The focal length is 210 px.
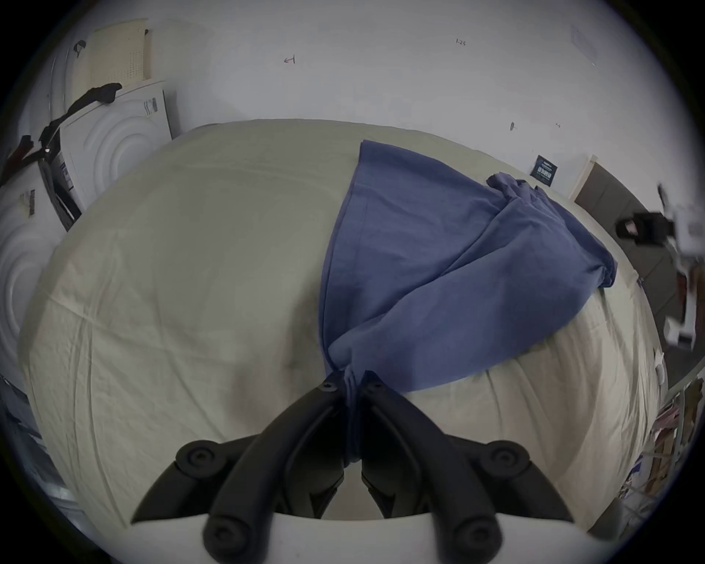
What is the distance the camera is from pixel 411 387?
0.402 ft

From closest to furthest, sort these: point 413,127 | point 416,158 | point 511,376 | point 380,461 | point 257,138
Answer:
point 380,461 → point 511,376 → point 416,158 → point 257,138 → point 413,127

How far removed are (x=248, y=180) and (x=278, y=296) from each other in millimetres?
203

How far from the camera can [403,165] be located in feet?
0.854

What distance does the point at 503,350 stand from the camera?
13.6 cm

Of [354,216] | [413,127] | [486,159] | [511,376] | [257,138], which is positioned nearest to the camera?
[511,376]

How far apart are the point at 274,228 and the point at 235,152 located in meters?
0.296

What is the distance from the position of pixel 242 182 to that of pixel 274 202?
83 mm

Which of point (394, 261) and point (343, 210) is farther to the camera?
point (343, 210)

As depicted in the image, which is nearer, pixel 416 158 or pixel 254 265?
pixel 254 265

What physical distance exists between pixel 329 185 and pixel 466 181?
193 millimetres

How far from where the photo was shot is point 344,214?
20.6cm

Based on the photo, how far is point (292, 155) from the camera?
312mm

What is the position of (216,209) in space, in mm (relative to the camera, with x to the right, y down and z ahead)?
(-160, -86, 201)

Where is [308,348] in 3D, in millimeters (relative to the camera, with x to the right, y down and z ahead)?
(-28, 41, 126)

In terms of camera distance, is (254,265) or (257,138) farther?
(257,138)

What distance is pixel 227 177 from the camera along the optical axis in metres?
0.250

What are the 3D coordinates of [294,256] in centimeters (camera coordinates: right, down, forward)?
(-4.9, -2.2, 16.9)

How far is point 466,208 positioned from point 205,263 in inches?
11.46

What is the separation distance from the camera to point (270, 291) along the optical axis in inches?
5.76

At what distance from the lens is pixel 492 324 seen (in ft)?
0.475

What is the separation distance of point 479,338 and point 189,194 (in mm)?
383

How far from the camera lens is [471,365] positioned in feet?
0.427
